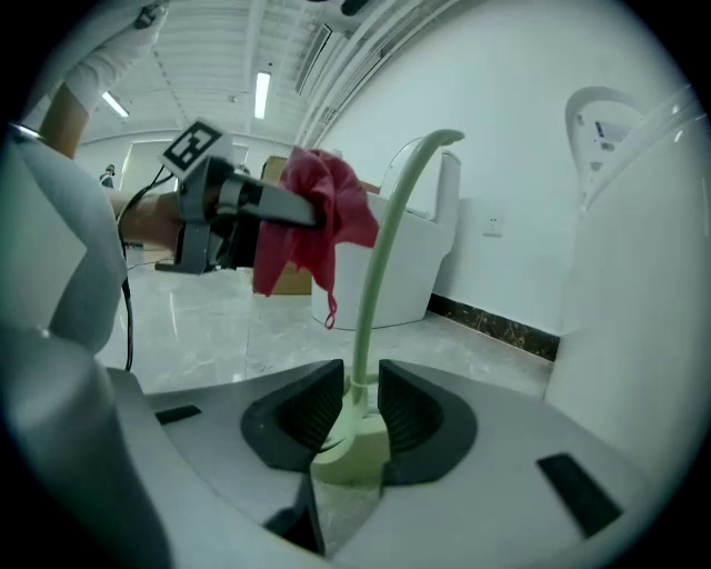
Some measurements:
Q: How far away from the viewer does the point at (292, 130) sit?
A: roughly 285.1 centimeters
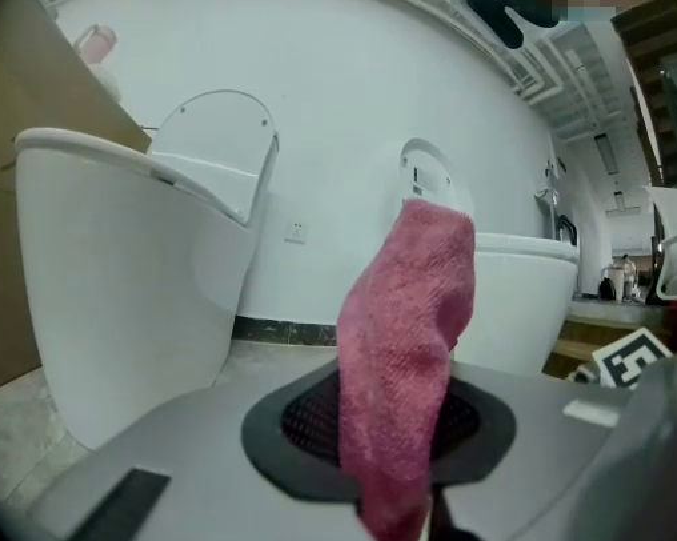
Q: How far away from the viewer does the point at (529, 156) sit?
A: roughly 118.1 centimeters
